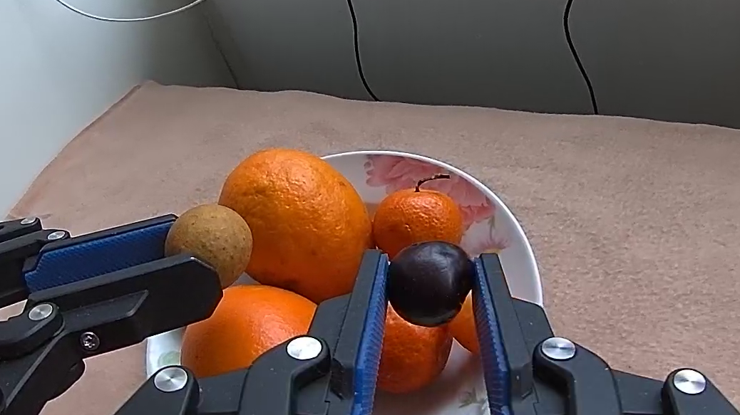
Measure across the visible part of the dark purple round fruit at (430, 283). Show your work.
True size ≈ 2.3 cm
Endpoints: (430, 242), (430, 326)
Apparent size = 326 − 242 = 84 px
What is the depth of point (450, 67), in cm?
44.1
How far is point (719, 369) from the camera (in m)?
0.13
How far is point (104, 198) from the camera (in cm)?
31.0
